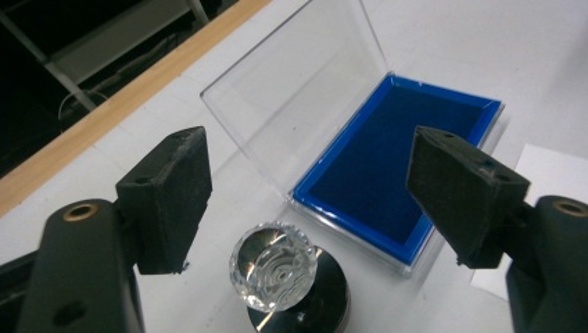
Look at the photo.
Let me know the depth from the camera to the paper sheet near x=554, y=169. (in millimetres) 182 millimetres
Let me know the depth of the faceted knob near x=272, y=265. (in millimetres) 113 millimetres
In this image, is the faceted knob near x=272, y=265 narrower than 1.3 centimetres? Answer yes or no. no
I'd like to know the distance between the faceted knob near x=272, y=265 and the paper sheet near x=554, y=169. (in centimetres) 18.4 centimetres
